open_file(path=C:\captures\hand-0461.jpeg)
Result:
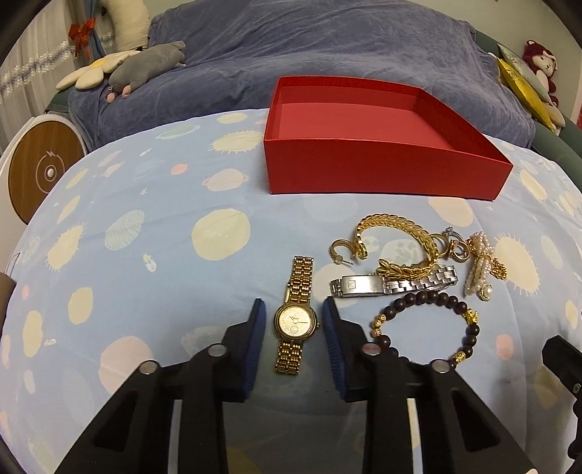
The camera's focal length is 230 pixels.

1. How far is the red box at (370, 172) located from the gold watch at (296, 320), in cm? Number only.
12.3
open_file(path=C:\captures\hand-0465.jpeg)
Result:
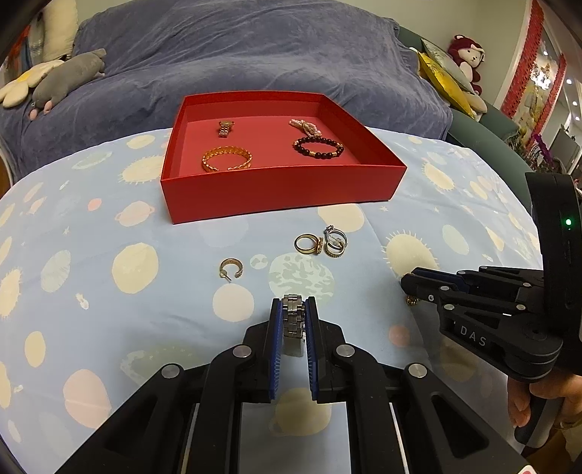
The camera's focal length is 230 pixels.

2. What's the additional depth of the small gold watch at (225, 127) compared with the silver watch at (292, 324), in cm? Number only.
18.1
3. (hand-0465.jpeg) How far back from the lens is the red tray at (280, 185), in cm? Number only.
19.8
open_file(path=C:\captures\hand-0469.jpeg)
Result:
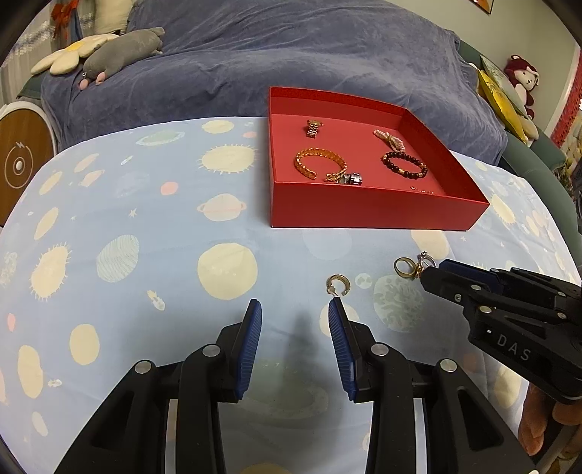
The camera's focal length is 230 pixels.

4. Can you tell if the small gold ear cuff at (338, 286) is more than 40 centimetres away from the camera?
No.
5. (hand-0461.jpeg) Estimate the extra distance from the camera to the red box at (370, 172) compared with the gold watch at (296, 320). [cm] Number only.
5.5
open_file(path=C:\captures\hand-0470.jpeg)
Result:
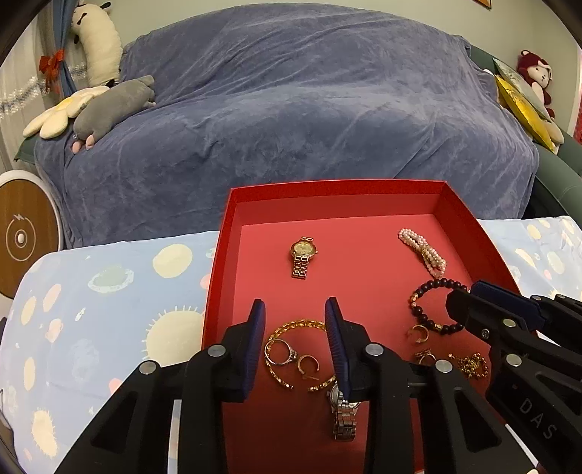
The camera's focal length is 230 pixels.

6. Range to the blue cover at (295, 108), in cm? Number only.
59.4
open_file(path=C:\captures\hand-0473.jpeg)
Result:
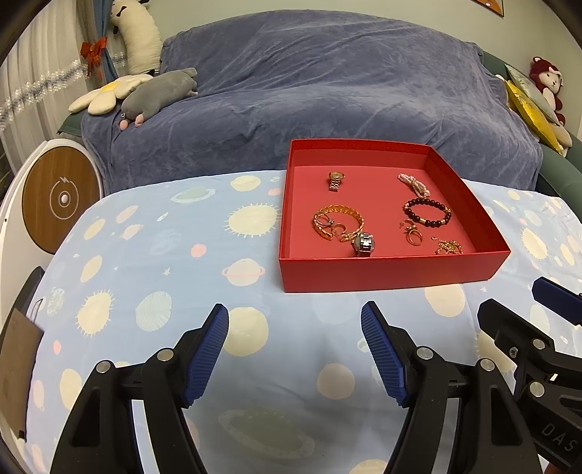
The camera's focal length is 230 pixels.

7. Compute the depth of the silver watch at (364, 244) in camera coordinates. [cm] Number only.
20.8
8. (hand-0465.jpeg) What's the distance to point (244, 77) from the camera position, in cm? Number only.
65.0
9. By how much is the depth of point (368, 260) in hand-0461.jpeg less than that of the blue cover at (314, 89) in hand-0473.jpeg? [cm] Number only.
67.3
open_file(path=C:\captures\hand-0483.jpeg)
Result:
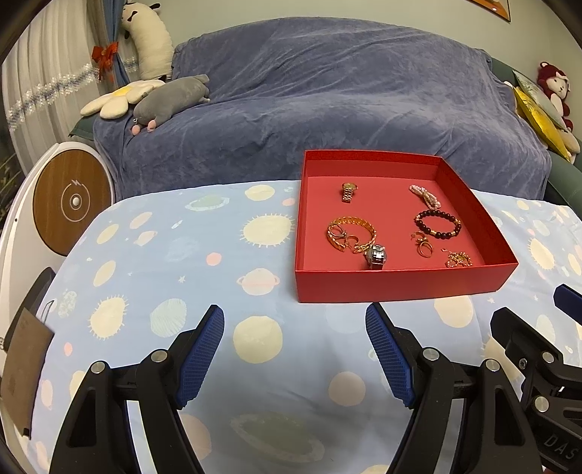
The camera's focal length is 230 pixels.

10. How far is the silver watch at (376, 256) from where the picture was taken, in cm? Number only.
21.3
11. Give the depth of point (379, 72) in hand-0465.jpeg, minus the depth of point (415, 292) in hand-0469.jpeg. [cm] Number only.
76.4
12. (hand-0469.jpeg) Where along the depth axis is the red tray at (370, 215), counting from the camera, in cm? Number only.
19.5
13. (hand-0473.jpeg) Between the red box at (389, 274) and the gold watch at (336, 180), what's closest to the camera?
red box
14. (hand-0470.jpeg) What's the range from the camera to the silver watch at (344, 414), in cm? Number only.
10.4
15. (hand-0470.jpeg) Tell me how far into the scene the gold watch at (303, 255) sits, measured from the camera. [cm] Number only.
20.0
